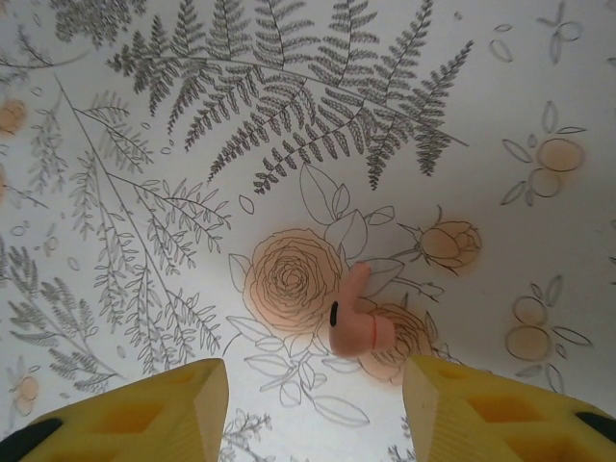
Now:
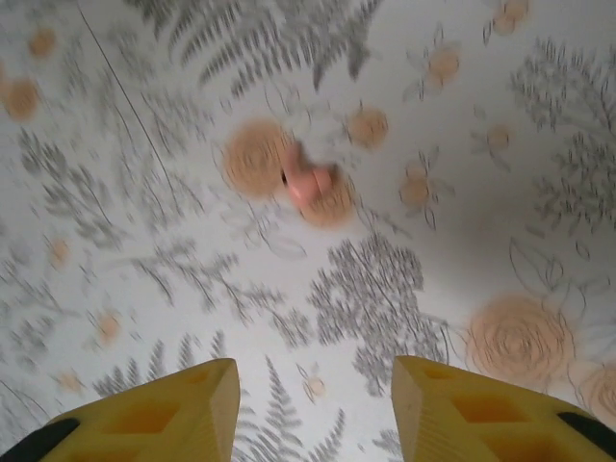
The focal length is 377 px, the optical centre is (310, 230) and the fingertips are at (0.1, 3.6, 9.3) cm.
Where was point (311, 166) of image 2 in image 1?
[370, 299]
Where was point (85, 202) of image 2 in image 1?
[62, 327]
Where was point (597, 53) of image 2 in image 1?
out of view
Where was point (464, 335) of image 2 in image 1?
out of view
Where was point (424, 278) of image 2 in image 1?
out of view
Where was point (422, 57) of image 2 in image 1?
[526, 146]
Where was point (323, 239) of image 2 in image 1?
[394, 400]
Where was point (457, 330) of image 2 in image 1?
out of view
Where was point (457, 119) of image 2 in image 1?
[587, 237]
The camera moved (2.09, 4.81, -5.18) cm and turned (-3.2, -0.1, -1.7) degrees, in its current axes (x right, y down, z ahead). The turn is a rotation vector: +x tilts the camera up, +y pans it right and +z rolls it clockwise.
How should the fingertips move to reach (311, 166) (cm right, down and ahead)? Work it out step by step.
In image 1: (370, 299)
Lens distortion: small
Without the rotation = (370, 299) rotated by (3.2, 0.1, 1.7) degrees = (368, 279)
Shift in y = 279 - 166 = 113 px
Pixels from centre = 279 - 230 = 49 px
Depth = (focal length * move down - pixels from centre * move ahead) / shift = (377 * 4.81 - 49 * (-5.18)) / 113 = (1813.37 - (-253.82)) / 113 = 2067.19 / 113 = 18.3 cm
Right of the camera = (x - centre x) * depth / focal length = (311 - 310) * 18.3 / 377 = 0.0 cm
Down from the camera = (y - centre y) * depth / focal length = (166 - 230) * 18.3 / 377 = -3.1 cm
Offset = (right, down, depth) - fingertips = (0.0, -3.1, 18.3) - (0.1, 3.6, 9.3) = (-0.1, -6.7, 9.0) cm
Between the fingers? no
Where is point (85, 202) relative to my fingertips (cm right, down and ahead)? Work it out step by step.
In image 1: (62, 327)
Lens distortion: small
Without the rotation = (62, 327) rotated by (3.2, 0.1, 1.7) degrees = (64, 298)
Shift in y = 298 - 202 = 96 px
Pixels from centre = 298 - 230 = 68 px
Depth = (focal length * move down - pixels from centre * move ahead) / shift = (377 * 4.81 - 68 * (-5.18)) / 96 = (1813.37 - (-352.24)) / 96 = 2165.61 / 96 = 22.6 cm
Right of the camera: about -13.7 cm
Down from the camera: about -1.7 cm
Offset = (right, down, depth) - fingertips = (-13.7, -1.7, 22.6) - (0.1, 3.6, 9.3) = (-13.8, -5.3, 13.3) cm
Between the fingers? no
